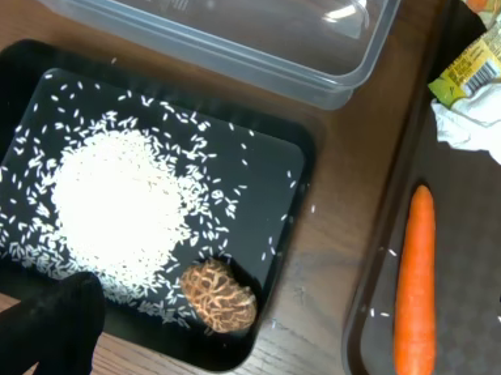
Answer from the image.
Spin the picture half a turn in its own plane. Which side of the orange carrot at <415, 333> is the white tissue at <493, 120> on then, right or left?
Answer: Left
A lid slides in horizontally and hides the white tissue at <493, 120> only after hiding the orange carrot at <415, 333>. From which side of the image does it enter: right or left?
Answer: Left
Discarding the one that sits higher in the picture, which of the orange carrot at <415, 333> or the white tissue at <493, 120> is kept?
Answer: The orange carrot
